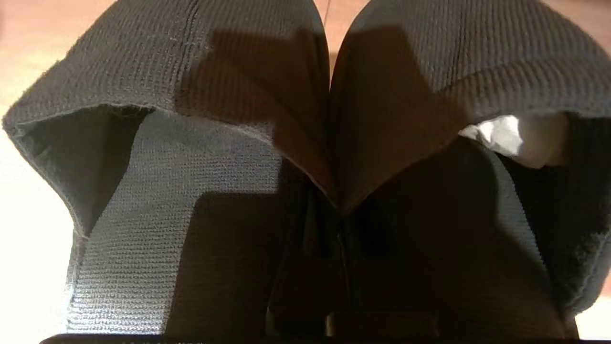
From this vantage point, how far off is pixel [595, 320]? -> It's 30 centimeters away.
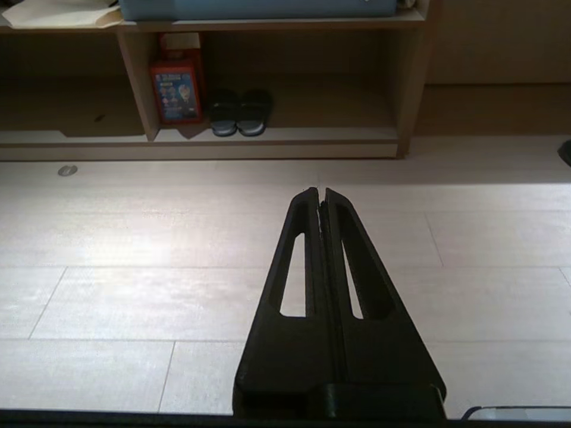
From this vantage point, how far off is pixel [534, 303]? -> It's 87 centimeters away.
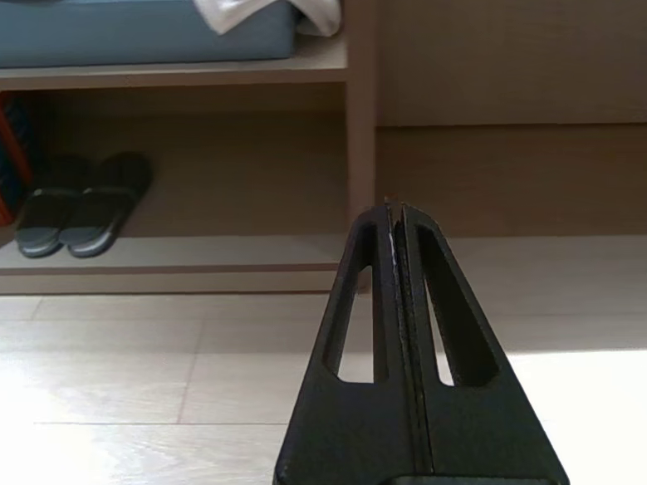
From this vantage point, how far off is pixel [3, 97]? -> It's 103 centimeters away.
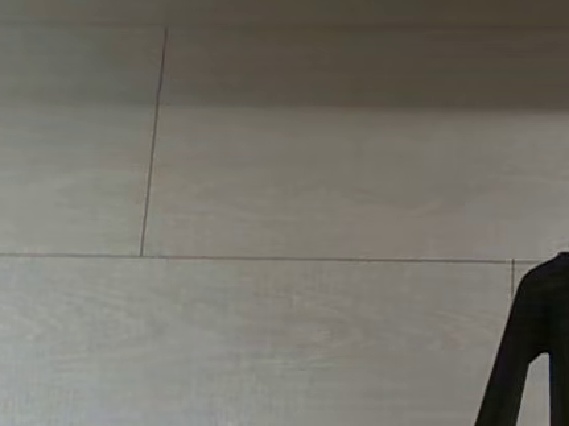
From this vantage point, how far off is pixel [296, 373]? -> It's 66 centimeters away.
